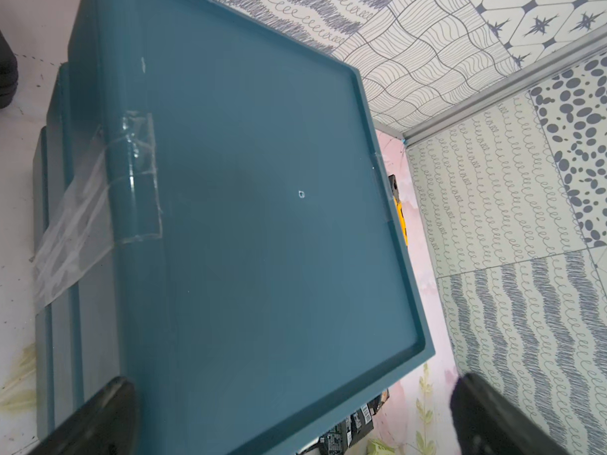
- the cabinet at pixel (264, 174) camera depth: 165 mm
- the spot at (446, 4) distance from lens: 493 mm
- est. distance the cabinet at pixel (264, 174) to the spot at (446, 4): 499 mm
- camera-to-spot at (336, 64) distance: 238 mm
